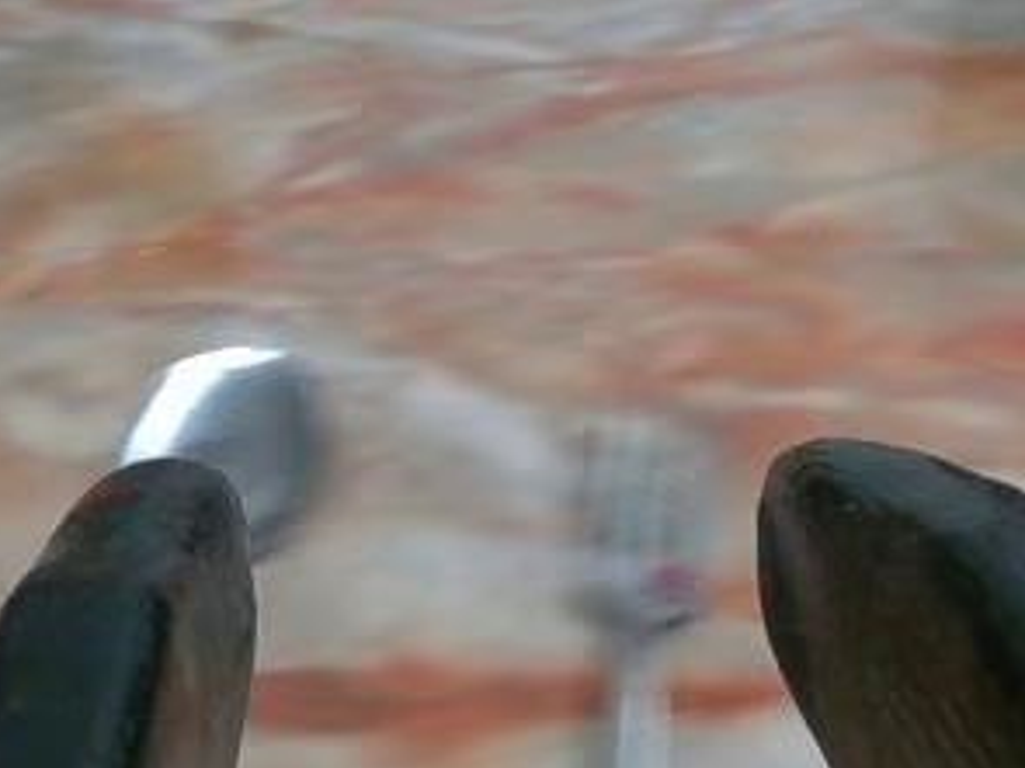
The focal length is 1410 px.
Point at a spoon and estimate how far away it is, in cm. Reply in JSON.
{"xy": [234, 411], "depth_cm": 28.6}
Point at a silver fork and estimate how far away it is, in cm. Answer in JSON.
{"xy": [644, 481], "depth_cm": 29.0}
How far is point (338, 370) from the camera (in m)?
0.34
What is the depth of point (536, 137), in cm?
47.5
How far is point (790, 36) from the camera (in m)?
0.57
